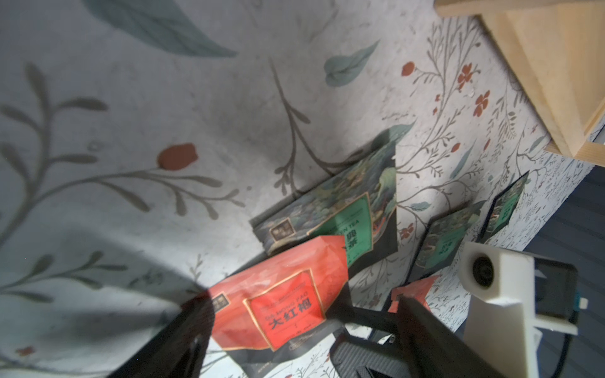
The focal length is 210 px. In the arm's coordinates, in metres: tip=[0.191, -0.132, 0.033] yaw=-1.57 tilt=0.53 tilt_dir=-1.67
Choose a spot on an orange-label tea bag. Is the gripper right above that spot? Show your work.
Orange-label tea bag: pixel (281, 295)
Where the gripper would land: (284, 278)
Error right in the image ≈ -0.003 m
Error up in the image ≈ -0.011 m
Image right, in the arm's axes = (cos(yaw), sin(yaw)) = (cos(-1.57), sin(-1.57)) = (0.001, -1.000)
Image up, in the arm's axes = (-sin(yaw), cos(yaw)) = (1.000, 0.001)
Move = error right × image right + error up × image up = -0.003 × (0.001, -1.000) + (-0.011) × (1.000, 0.001) = (-0.011, 0.003) m
Target = tip + move = (0.191, -0.132) + (-0.011, 0.003) = (0.180, -0.129) m
Distance to move = √((-0.011)² + 0.003²) = 0.011 m
Lined up (within 0.02 m)? 0.011 < 0.02, so yes
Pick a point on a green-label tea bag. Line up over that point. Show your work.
Green-label tea bag: pixel (330, 213)
Where the gripper would land: (284, 278)
Error right in the image ≈ 0.026 m
Error up in the image ≈ 0.028 m
Image right, in the arm's axes = (cos(yaw), sin(yaw)) = (cos(-1.57), sin(-1.57)) = (0.001, -1.000)
Image up, in the arm's axes = (-sin(yaw), cos(yaw)) = (1.000, 0.001)
Move = error right × image right + error up × image up = 0.026 × (0.001, -1.000) + 0.028 × (1.000, 0.001) = (0.028, -0.026) m
Target = tip + move = (0.191, -0.132) + (0.028, -0.026) = (0.219, -0.158) m
Distance to move = √(0.028² + (-0.026)²) = 0.038 m
Lined up before moving (within 0.02 m)? 0.038 ≥ 0.02, so no
